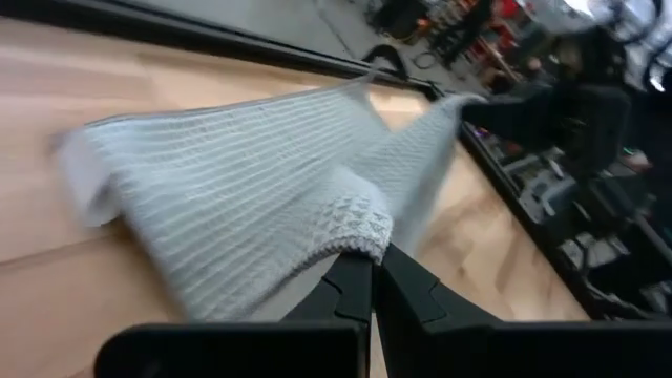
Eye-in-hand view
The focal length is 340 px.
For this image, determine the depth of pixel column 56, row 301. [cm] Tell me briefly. The z-distance from the camera to pixel column 56, row 301 is 12.9 centimeters.
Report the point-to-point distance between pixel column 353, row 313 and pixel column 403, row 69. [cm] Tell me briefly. The 3D distance between pixel column 353, row 313 and pixel column 403, row 69 comes to 56.0 centimeters.
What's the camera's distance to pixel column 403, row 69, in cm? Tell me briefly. From the lens, pixel column 403, row 69 is about 56.3 centimeters away.
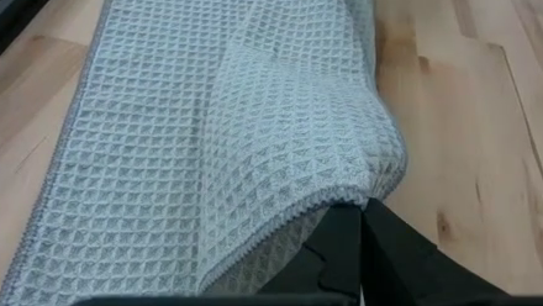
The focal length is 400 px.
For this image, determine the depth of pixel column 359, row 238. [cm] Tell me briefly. The z-distance from the camera to pixel column 359, row 238 is 8.1 centimeters.
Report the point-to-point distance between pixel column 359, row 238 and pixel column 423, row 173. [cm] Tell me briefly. The 3D distance between pixel column 359, row 238 and pixel column 423, row 173 comes to 18.3 centimeters.
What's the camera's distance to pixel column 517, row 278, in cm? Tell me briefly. From the lens, pixel column 517, row 278 is about 21.2 centimeters away.
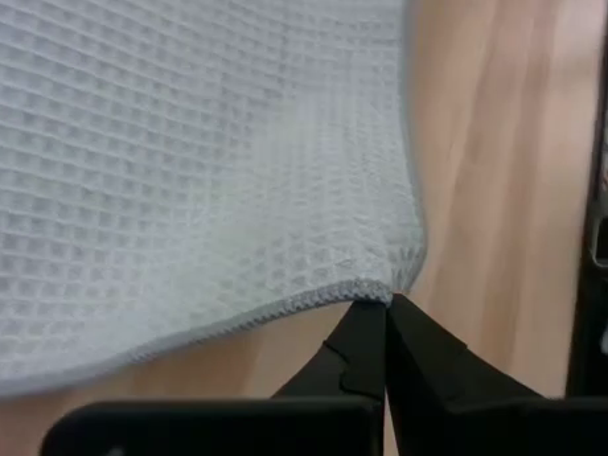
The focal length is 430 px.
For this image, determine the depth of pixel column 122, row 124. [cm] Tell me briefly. The z-distance from the camera to pixel column 122, row 124 is 17.2 centimeters.
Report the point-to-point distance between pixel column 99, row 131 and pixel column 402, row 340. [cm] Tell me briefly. The 3D distance between pixel column 99, row 131 and pixel column 402, row 340 comes to 14.3 centimeters.
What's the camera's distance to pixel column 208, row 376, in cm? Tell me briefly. From the lens, pixel column 208, row 376 is about 17.6 centimeters away.
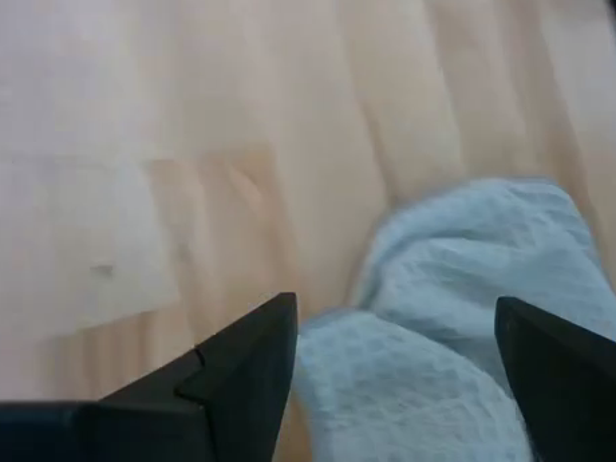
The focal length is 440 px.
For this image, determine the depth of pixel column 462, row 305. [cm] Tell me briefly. The z-distance from the camera to pixel column 462, row 305 is 15.6 centimeters.
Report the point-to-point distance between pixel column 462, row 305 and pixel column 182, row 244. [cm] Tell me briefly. The 3D distance between pixel column 462, row 305 and pixel column 182, row 244 comes to 10.2 centimeters.
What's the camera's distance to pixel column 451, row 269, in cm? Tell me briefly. From the lens, pixel column 451, row 269 is about 16.1 centimeters away.
